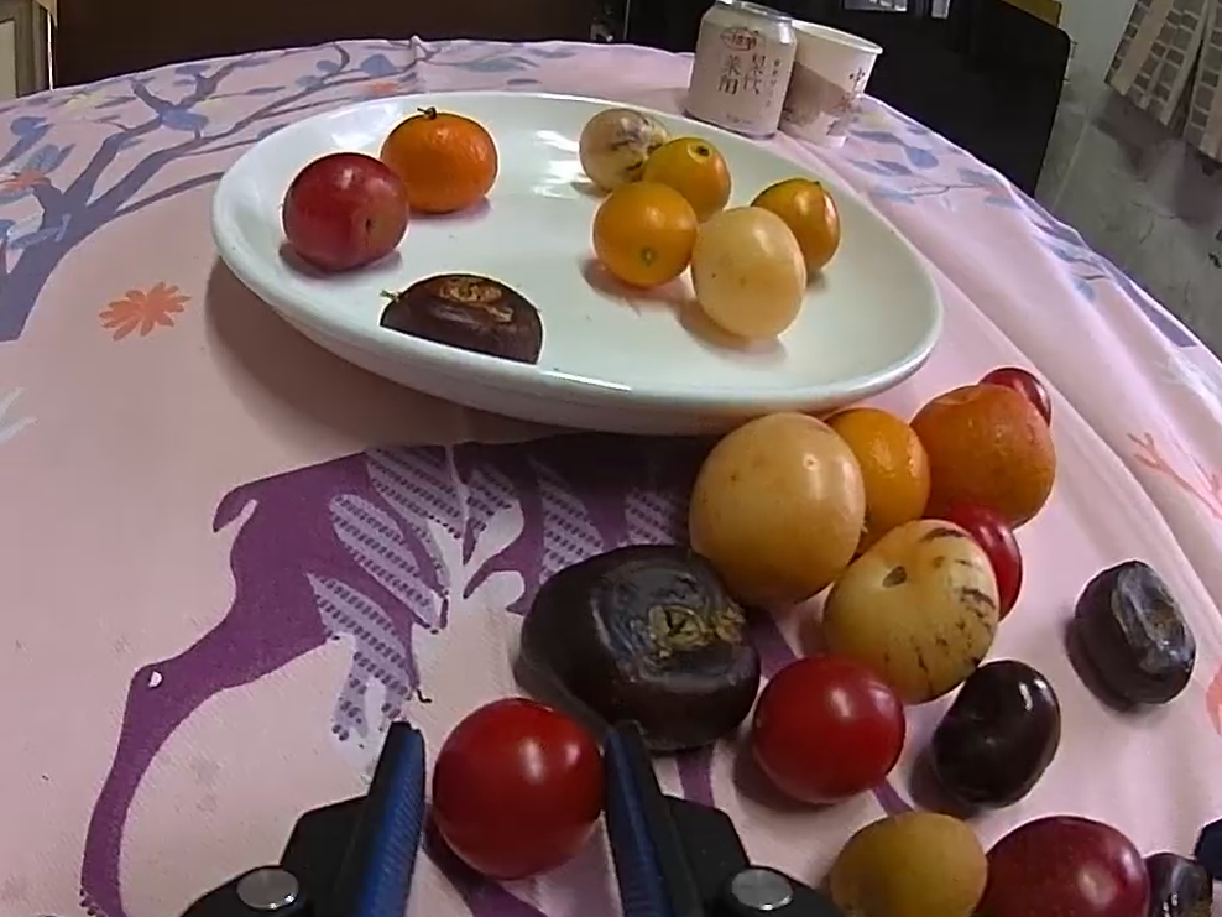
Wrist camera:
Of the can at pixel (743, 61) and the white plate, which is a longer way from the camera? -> The can.
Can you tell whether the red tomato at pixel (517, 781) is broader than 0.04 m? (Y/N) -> N.
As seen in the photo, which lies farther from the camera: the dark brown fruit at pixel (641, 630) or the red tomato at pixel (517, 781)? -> The dark brown fruit.
